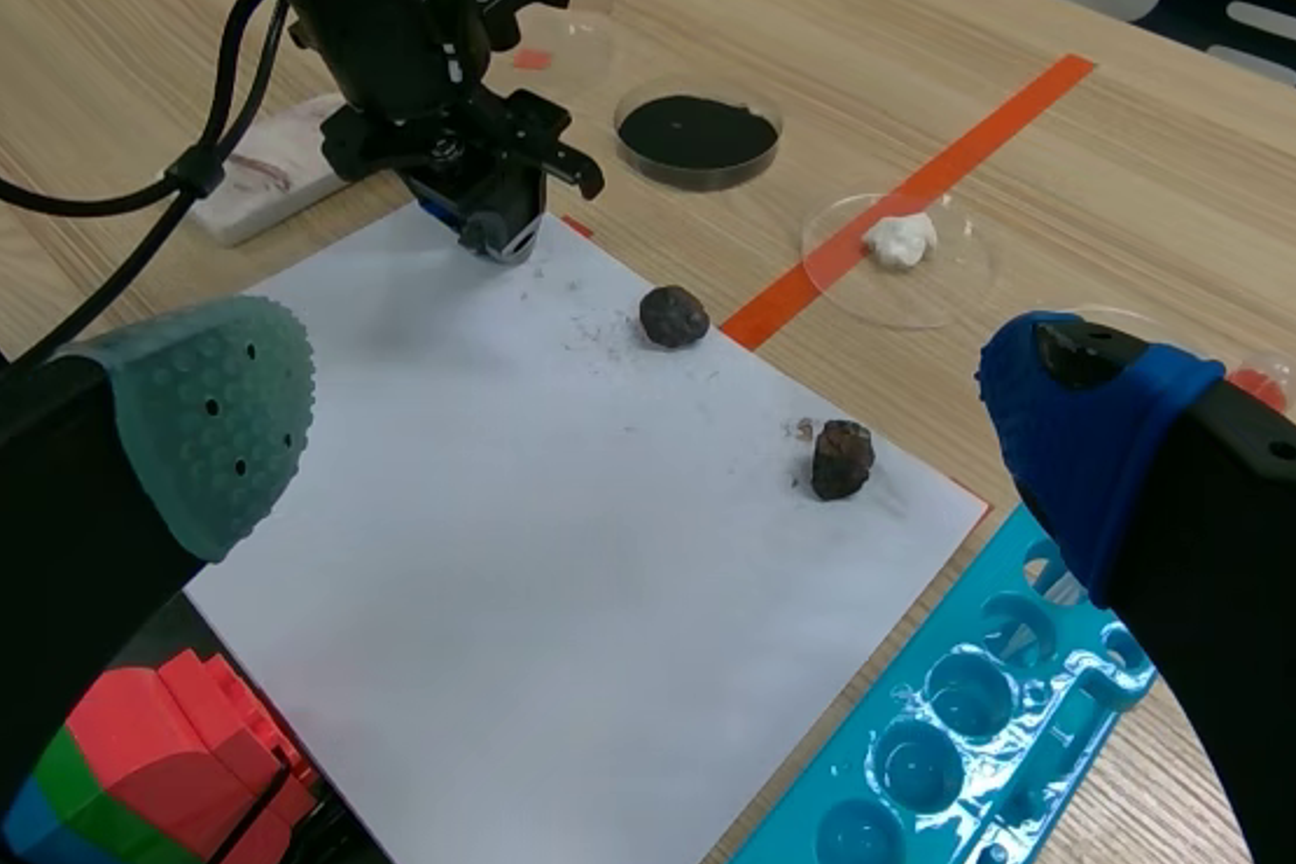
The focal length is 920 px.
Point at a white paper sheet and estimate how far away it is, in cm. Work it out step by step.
Position in the image: (549, 605)
Edges: (352, 804), (653, 351)
Size in pixels = sqrt((653 - 352)^2 + (804 - 351)^2) = 544 px
True size: about 19.4 cm
Depth = focal length * true size / size in pixels = 920 * 19.4 / 544 = 32.8 cm
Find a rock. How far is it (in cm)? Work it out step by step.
Position in the image: (841, 451)
Edges: (840, 497), (847, 420)
Size in pixels = sqrt((847 - 840)^2 + (497 - 420)^2) = 77 px
True size: about 2.9 cm
Depth = focal length * true size / size in pixels = 920 * 2.9 / 77 = 34.6 cm
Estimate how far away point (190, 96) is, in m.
0.502
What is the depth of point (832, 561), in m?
0.326
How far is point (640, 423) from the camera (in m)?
0.364
